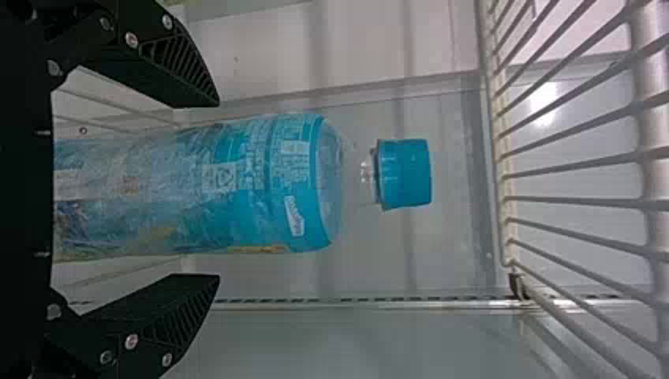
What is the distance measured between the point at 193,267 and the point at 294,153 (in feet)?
0.81

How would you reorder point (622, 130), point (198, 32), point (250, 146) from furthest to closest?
point (198, 32) > point (622, 130) > point (250, 146)

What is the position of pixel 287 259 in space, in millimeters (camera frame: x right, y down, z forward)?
(-48, 67, 319)

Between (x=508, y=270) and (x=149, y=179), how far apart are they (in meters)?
0.26

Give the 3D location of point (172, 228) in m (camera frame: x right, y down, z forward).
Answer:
(-0.070, 0.017, 0.143)

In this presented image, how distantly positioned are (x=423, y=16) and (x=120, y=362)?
0.31m

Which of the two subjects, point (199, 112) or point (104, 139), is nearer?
point (104, 139)

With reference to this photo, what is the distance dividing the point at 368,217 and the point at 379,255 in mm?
35

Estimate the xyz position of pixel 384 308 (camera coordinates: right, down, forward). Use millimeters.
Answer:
(35, 96, 271)

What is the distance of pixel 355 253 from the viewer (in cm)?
31.0

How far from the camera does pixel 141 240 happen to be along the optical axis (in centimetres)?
15.0

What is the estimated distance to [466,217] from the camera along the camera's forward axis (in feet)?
0.97

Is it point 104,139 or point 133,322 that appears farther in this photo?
point 104,139

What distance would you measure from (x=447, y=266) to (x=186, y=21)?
0.34m

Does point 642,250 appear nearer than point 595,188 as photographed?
Yes

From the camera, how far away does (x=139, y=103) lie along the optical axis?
312 mm

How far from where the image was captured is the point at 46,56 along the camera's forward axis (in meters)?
0.09

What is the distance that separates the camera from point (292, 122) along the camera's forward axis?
0.14 meters

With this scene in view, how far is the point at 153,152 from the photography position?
0.485 feet

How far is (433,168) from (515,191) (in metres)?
0.07

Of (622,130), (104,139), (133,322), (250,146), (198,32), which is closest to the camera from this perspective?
(133,322)

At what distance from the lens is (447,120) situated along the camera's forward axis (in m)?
0.30

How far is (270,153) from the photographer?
0.437ft
